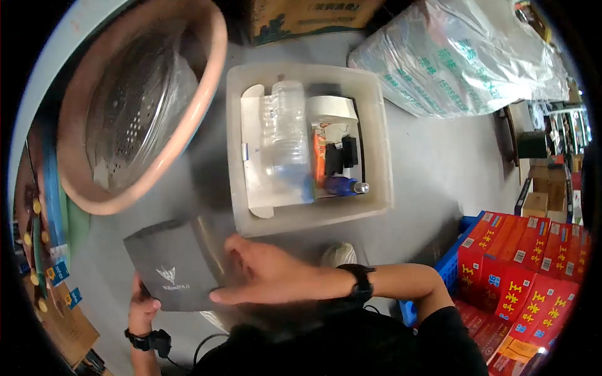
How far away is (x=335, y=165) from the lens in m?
0.464

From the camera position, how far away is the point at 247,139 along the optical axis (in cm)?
37.3

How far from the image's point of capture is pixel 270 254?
223mm

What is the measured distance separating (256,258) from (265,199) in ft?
0.593

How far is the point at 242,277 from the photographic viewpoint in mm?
203

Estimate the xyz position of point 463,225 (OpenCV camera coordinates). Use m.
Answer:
(0.770, 0.177, 0.677)

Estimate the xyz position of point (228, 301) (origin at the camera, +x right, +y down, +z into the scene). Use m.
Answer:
(-0.086, 0.129, 0.183)

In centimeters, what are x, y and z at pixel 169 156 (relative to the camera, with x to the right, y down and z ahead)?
(-21.9, -5.3, 25.7)

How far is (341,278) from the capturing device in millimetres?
220

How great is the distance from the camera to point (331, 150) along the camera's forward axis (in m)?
0.462

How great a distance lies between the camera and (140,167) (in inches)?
11.35

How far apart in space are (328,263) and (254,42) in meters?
0.676

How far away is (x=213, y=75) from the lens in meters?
0.264

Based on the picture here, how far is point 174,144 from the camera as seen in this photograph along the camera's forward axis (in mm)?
258
